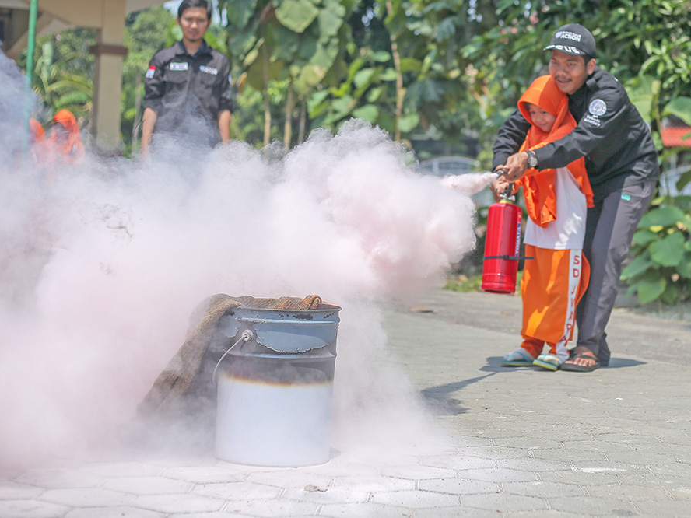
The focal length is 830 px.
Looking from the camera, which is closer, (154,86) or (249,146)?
(249,146)

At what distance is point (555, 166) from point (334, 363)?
2.44 m

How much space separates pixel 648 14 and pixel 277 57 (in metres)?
8.30

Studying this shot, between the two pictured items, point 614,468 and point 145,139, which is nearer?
point 614,468

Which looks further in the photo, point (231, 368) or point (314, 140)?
point (314, 140)

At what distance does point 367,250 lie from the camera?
378 centimetres

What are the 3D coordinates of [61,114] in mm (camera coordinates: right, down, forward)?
(-2207, -1120, 6382)

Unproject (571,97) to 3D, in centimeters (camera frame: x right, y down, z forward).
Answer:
(151, -108, 551)

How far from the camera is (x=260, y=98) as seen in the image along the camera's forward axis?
32626 millimetres

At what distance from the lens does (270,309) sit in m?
3.13

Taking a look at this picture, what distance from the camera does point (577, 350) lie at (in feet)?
18.8

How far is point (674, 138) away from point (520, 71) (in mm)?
13392

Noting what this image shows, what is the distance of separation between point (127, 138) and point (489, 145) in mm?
24873

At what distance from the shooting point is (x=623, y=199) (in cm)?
555

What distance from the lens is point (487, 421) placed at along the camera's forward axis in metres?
4.07

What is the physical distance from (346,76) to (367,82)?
422 cm

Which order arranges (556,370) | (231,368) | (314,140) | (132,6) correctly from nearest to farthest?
(231,368) < (314,140) < (556,370) < (132,6)

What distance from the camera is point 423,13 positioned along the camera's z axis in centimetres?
1418

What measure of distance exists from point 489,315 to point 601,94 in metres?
4.18

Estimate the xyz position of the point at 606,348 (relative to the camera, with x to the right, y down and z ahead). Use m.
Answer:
(1.87, 0.64, 5.92)

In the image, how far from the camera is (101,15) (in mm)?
9980

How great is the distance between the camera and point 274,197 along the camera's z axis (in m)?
3.84

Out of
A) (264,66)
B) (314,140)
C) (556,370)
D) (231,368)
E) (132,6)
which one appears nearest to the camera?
(231,368)
